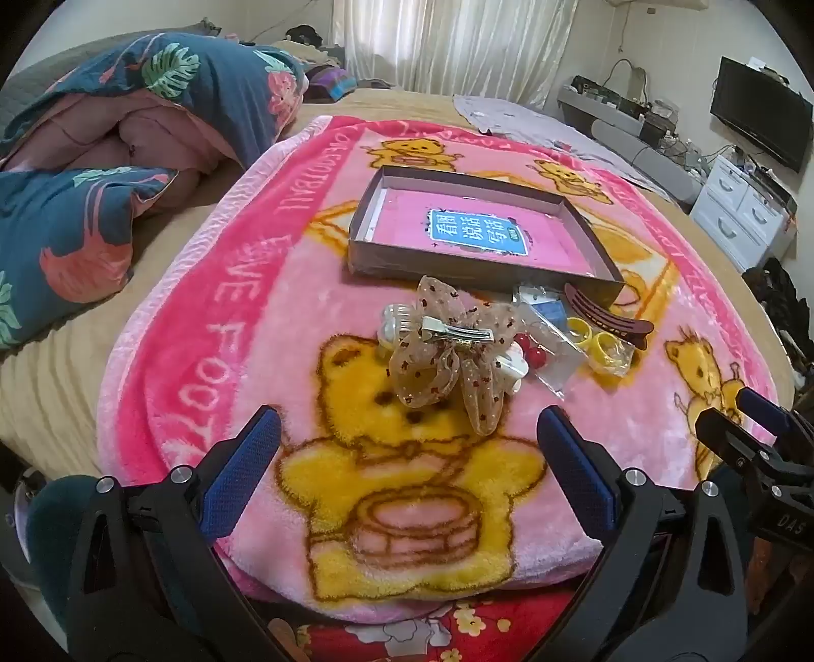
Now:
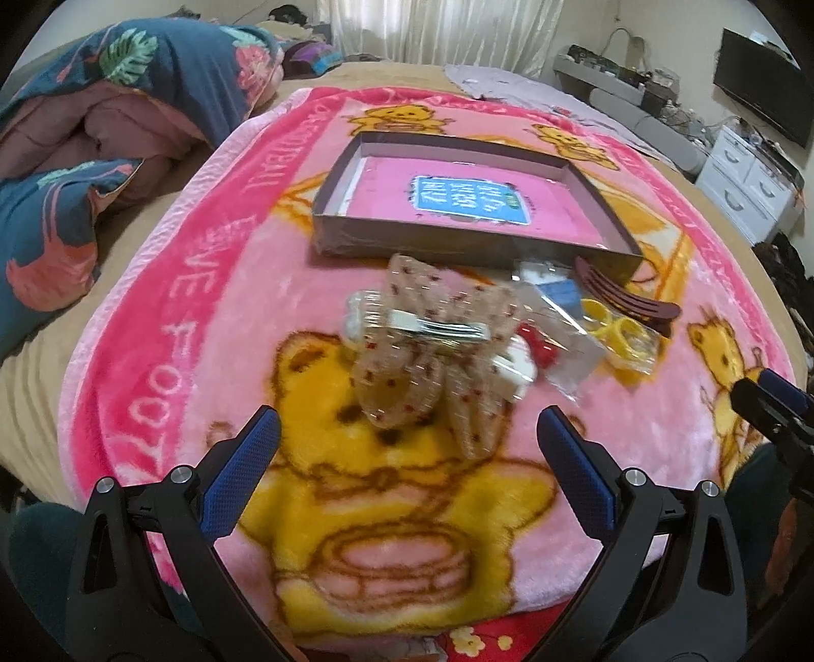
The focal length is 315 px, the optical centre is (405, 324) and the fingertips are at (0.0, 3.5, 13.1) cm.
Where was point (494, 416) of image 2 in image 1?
[497, 400]
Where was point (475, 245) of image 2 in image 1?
[483, 272]
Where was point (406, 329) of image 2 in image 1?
[434, 330]
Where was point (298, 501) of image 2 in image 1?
[341, 467]
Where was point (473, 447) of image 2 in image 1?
[481, 425]
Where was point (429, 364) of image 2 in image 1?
[451, 357]
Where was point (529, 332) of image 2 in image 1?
[524, 341]
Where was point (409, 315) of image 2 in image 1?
[436, 320]
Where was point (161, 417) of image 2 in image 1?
[209, 402]
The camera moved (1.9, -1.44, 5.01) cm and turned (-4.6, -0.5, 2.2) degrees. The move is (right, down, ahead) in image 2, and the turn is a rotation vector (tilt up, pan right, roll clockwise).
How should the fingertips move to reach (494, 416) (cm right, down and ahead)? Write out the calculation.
Match in image 1: (497, 400)
Lens distortion: small
With the camera's turn undone = (497, 400) rotated by (4.6, 0.5, -2.2) degrees = (501, 370)
Shift in y = 370 - 416 = -46 px
Pixels from centre = 370 - 324 = 46 px
Depth = (focal length * move down - pixels from centre * move ahead) / shift = (315 * (-1.44) - 46 * 5.01) / (-46) = (-453.6 - 230.46) / (-46) = -684.06 / (-46) = 14.9 cm
Right of the camera ~ 4.4 cm
Down from the camera ~ 4.6 cm
Offset = (right, down, depth) - fingertips = (4.4, 4.6, 14.9) - (0.0, 3.5, 13.1) = (4.4, 1.1, 1.8) cm
Would closing now pinch that exact spot? maybe
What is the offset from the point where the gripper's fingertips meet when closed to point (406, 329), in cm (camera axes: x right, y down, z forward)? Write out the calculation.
Match in image 1: (434, 330)
Lens distortion: small
With the camera's turn undone = (434, 330) rotated by (4.6, 0.5, -2.2) degrees = (437, 304)
Shift in x = 437 - 406 = 31 px
Pixels from centre = 437 - 405 = 32 px
Depth = (focal length * move right - pixels from centre * move ahead) / shift = (315 * 1.9 - 32 * 5.01) / 31 = (598.5 - 160.32) / 31 = 438.18 / 31 = 14.1 cm
Right of the camera = (x - centre x) * depth / focal length = (406 - 405) * 14.1 / 315 = 0.0 cm
Down from the camera = (y - centre y) * depth / focal length = (329 - 324) * 14.1 / 315 = 0.2 cm
Offset = (right, down, depth) - fingertips = (0.0, 0.2, 14.1) - (0.0, 3.5, 13.1) = (0.0, -3.3, 1.0) cm
Would closing now pinch that exact spot? no
